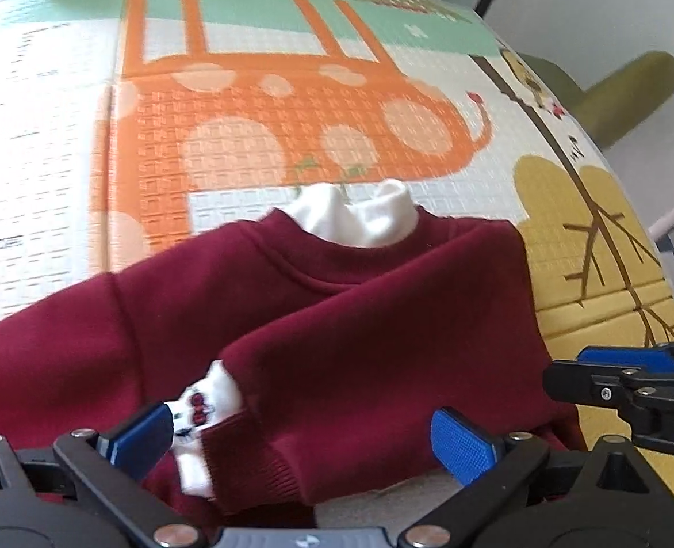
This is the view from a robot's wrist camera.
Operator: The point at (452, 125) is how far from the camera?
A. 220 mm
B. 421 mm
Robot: B. 421 mm
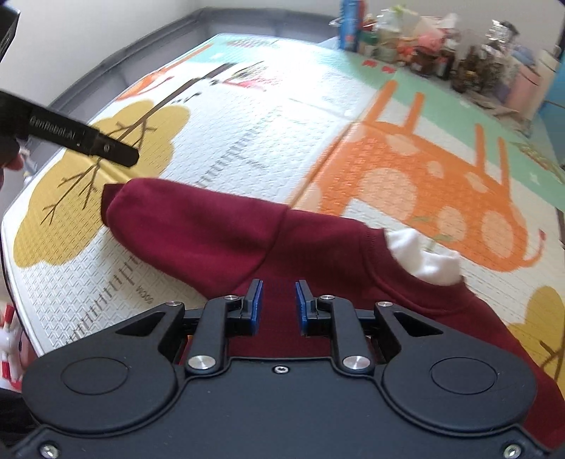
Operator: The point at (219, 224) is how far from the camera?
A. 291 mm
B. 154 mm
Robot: A. 291 mm
